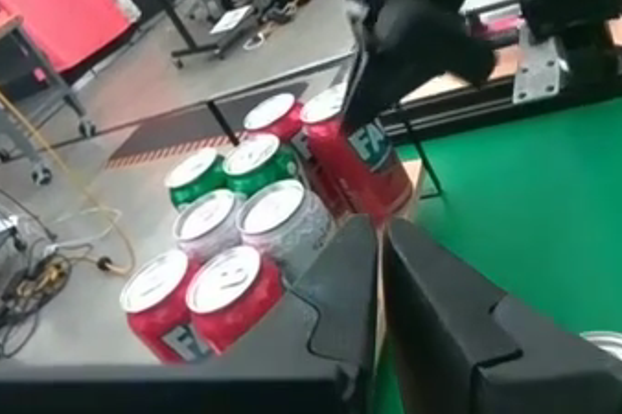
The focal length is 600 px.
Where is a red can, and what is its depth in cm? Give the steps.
Position in the image: (357, 157)
Edges: (314, 98), (400, 209)
Size in pixels = sqrt((400 - 314)^2 + (209 - 98)^2) = 140 px
Physical size: about 13.0 cm
Depth = focal length * physical size / size in pixels = 600 * 13.0 / 140 = 55.7 cm
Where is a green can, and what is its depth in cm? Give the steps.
Position in the image: (264, 162)
Edges: (226, 176), (289, 149)
Size in pixels = sqrt((289 - 226)^2 + (176 - 149)^2) = 69 px
Physical size: about 5.6 cm
Depth = focal length * physical size / size in pixels = 600 * 5.6 / 69 = 48.7 cm
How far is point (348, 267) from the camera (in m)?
0.082
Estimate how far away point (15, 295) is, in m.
2.797
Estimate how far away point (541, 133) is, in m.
0.626
